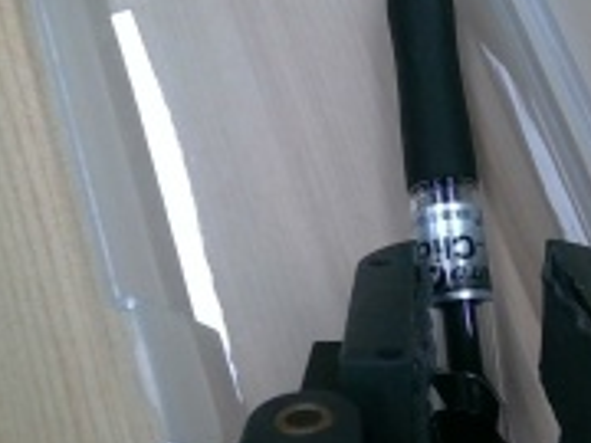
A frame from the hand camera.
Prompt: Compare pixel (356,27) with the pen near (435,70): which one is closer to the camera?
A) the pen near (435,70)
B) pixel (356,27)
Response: A

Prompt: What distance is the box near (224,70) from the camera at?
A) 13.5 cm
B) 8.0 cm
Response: A

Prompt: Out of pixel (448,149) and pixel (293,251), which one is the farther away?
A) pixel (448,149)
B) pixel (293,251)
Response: B

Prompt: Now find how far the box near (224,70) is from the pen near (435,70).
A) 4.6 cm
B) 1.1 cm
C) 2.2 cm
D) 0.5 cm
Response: A

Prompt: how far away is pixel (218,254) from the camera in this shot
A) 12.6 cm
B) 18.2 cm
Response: A

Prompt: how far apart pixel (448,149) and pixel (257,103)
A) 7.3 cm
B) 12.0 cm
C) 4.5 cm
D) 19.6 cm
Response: C

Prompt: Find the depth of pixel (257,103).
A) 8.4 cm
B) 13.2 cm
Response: B

